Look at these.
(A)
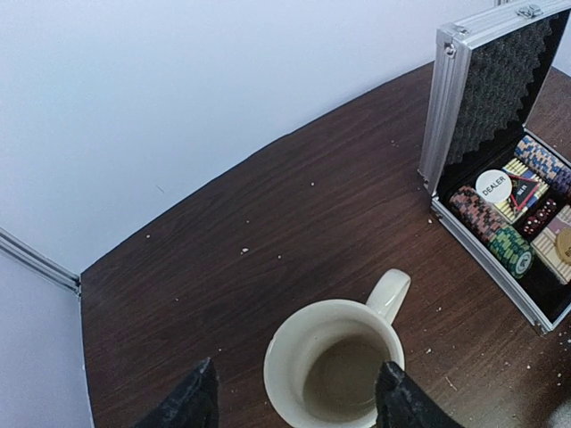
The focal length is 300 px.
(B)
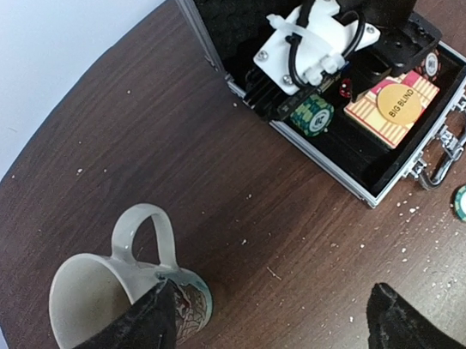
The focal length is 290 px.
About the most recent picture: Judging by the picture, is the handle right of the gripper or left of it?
left
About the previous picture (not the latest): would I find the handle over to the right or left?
right
